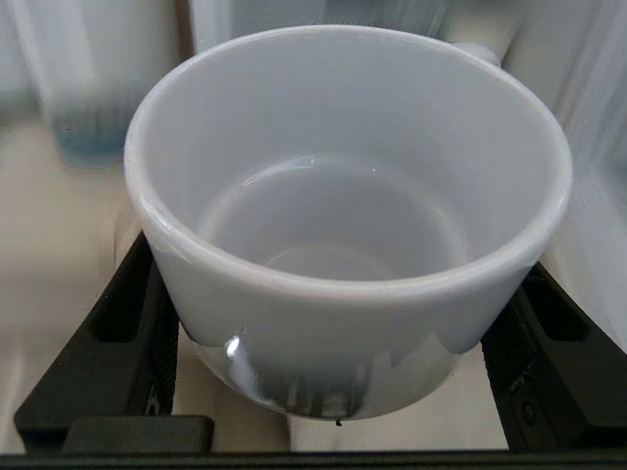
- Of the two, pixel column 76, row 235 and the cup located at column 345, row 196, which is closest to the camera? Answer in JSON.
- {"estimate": "cup located at column 345, row 196"}
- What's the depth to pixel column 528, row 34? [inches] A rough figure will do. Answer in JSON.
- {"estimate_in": 17}
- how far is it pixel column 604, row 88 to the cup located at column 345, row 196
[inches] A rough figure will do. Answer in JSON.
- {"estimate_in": 14}
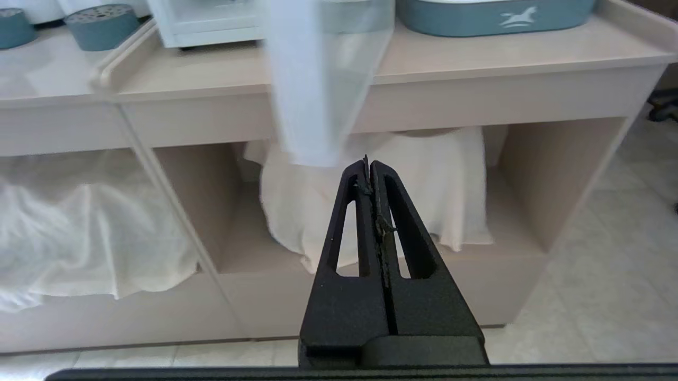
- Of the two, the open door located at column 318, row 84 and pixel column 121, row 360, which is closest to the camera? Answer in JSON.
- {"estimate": "open door located at column 318, row 84"}
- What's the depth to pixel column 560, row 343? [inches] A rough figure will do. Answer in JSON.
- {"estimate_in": 42}
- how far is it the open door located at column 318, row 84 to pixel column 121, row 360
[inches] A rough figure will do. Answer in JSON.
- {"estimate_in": 48}
